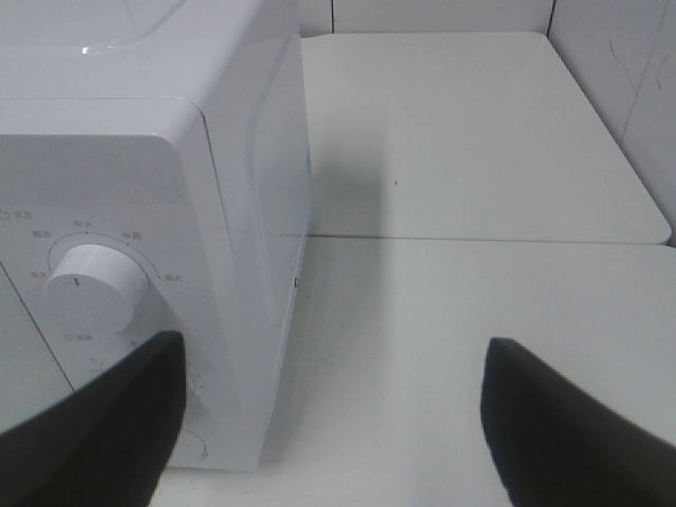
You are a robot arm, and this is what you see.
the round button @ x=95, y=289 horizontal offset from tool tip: 0.094 meters to the left
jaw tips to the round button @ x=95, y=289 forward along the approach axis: 0.090 meters
